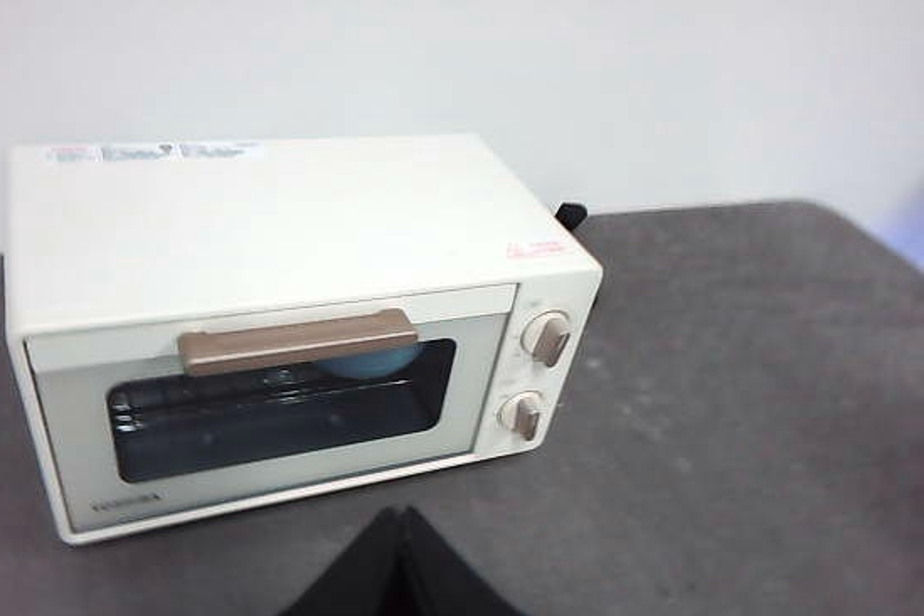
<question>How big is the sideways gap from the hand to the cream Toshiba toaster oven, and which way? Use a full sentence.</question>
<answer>The off-center distance of the cream Toshiba toaster oven from the gripper centerline is 0.083 m left.</answer>
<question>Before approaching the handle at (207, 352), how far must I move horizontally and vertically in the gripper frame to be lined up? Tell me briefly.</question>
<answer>It's 0.104 m left and 0.061 m down.</answer>
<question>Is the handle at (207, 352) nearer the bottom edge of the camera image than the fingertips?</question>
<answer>No.</answer>
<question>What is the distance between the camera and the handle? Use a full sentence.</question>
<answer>The camera sees the handle at a depth of 0.413 m.</answer>
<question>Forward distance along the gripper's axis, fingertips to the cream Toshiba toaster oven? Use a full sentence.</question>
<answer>Along the tool axis, the cream Toshiba toaster oven sits beyond the tool tip by 0.310 m.</answer>
